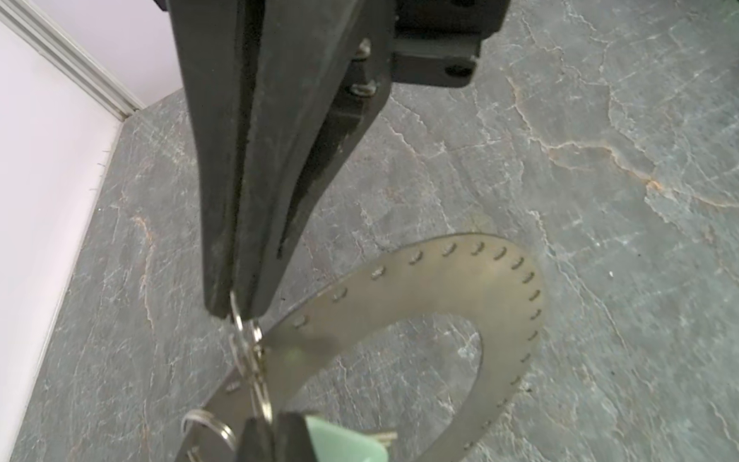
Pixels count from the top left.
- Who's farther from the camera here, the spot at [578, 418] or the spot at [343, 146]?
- the spot at [578, 418]
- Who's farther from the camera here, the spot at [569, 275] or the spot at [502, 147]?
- the spot at [502, 147]
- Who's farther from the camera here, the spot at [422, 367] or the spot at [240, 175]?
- the spot at [422, 367]
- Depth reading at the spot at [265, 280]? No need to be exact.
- 11 cm
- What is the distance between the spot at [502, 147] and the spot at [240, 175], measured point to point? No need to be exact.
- 32 cm
